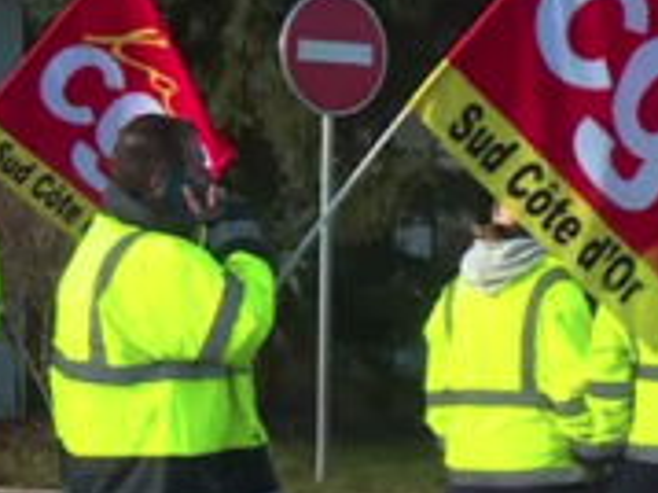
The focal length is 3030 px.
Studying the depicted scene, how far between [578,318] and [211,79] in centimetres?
1068

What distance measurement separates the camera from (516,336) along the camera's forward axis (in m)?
8.67

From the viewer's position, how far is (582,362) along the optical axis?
860 cm

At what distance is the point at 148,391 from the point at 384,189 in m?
11.6

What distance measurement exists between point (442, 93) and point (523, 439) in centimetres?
106

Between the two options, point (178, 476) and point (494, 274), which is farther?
point (494, 274)

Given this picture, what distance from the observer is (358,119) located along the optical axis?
19404mm

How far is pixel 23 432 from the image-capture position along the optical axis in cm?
1995

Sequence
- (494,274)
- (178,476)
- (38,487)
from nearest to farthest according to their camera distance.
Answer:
(178,476), (494,274), (38,487)

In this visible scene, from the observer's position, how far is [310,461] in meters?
18.3

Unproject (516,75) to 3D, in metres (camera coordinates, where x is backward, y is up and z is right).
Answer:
(-8.34, 0.47, 0.51)

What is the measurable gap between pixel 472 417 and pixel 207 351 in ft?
5.47

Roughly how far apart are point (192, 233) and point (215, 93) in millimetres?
11678

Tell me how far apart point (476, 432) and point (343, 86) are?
24.9ft

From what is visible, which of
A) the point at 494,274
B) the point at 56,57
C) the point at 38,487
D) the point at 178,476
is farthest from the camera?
the point at 38,487

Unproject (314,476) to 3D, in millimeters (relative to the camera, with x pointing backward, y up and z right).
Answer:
(-17412, -1315, -84)

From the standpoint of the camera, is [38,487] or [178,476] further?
[38,487]

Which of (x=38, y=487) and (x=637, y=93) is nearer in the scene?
(x=637, y=93)

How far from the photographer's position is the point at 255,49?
61.8ft

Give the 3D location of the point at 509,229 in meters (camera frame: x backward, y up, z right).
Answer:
(-8.74, 0.05, 0.52)

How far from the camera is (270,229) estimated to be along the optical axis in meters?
19.1

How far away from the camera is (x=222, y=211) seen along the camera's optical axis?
7.62 metres

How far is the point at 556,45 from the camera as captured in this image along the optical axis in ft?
27.6
